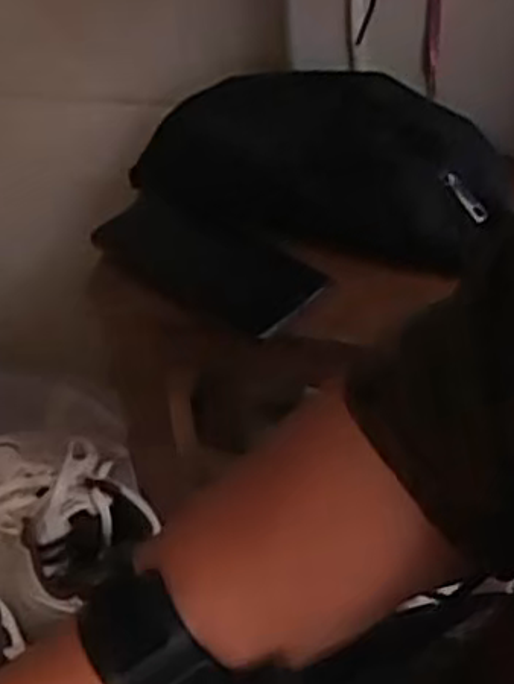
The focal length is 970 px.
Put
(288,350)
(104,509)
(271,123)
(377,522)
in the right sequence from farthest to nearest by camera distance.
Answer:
(104,509), (271,123), (288,350), (377,522)

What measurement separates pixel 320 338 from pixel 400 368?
0.265 metres

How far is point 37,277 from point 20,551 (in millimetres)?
442

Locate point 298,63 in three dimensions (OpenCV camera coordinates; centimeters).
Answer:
(3.2, -21.0, 72.6)

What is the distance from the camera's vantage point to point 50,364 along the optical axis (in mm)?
1191

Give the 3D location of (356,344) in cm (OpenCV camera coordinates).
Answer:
(6.5, 0.1, 63.0)

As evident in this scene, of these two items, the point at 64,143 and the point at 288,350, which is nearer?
the point at 288,350

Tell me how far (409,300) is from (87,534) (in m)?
0.326

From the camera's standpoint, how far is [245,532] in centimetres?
36.8

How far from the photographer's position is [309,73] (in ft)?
2.363

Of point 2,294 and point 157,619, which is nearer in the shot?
point 157,619

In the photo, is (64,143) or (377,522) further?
(64,143)

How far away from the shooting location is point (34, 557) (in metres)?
0.735

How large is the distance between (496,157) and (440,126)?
0.046 meters

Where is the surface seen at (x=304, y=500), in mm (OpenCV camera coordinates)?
(18, 59, 364)

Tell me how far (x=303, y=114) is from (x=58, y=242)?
0.454 metres

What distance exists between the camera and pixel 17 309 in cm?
113.1

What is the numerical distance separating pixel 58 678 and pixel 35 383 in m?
0.868

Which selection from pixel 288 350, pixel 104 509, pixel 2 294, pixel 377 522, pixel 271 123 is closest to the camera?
pixel 377 522

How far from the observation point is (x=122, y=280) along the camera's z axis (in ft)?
2.204

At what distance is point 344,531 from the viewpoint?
0.360 m

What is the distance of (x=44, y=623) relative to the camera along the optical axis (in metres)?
0.728

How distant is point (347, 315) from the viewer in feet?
2.079
